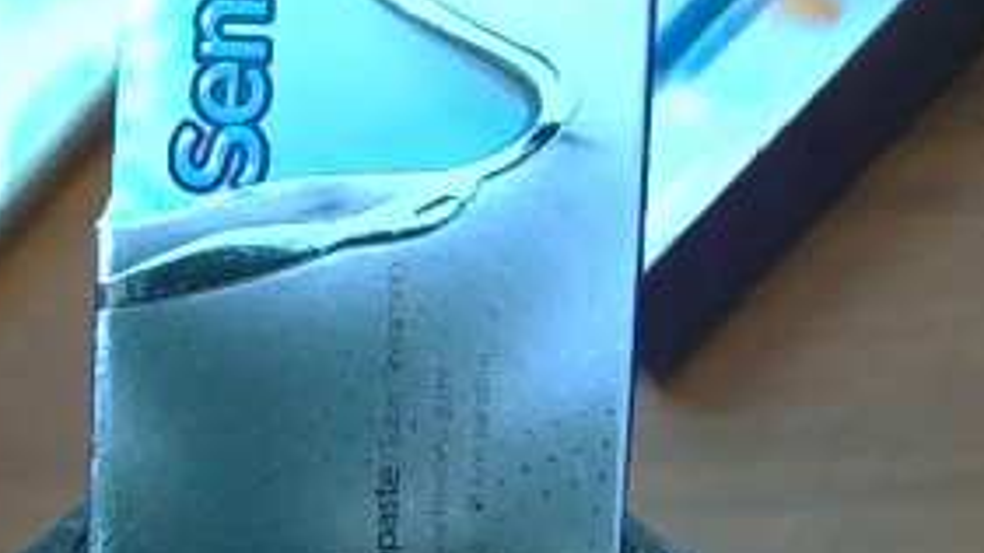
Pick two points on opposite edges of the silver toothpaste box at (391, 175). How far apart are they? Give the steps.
Real size: about 4.6 cm
Edge pixels: (116, 166), (641, 185)
Size in pixels = sqrt((641 - 116)^2 + (185 - 166)^2) = 525 px
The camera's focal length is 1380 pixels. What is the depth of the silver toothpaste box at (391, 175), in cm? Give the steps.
Depth = focal length * real size / size in pixels = 1380 * 4.6 / 525 = 12.1 cm
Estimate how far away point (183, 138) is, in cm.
12.0
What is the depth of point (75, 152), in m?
0.579
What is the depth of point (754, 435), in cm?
33.3
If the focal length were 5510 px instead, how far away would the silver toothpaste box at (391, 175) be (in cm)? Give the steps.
Depth = focal length * real size / size in pixels = 5510 * 4.6 / 525 = 48.3 cm
